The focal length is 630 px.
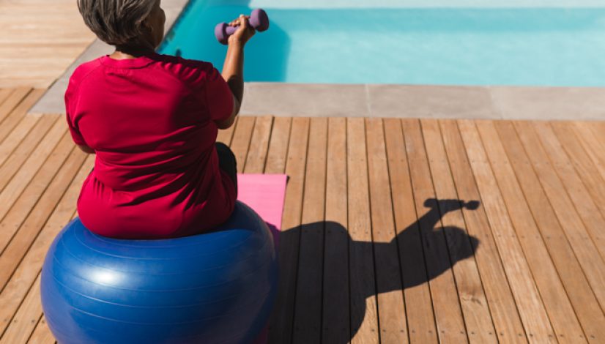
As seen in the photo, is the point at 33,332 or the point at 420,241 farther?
the point at 420,241

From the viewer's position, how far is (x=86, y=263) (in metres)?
1.75

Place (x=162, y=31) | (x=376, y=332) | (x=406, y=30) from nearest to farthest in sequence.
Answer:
(x=162, y=31), (x=376, y=332), (x=406, y=30)

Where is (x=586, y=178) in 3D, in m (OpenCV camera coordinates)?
(1.34, 0.03, 2.96)

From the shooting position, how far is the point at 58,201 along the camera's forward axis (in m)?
2.86

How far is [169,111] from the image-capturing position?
61.6 inches

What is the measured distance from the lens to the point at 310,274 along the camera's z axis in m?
2.43

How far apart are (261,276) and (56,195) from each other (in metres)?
1.46

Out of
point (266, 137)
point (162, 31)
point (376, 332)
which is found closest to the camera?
point (162, 31)

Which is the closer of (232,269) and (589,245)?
(232,269)

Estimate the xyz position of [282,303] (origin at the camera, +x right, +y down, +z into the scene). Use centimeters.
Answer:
(-7, 48, 230)

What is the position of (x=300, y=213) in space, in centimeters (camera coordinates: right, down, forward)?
(-1, 18, 276)

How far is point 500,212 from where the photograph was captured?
108 inches

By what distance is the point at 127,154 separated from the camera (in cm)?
161

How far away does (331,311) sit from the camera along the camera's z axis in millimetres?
2264

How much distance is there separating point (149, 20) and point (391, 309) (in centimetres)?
133

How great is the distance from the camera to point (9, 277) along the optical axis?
2.42 m

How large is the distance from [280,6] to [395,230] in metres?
4.02

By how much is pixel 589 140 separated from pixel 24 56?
3.60 metres

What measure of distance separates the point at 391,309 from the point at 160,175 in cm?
105

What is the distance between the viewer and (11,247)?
2576 millimetres

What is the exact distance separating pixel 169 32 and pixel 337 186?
239cm

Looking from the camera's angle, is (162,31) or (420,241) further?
(420,241)
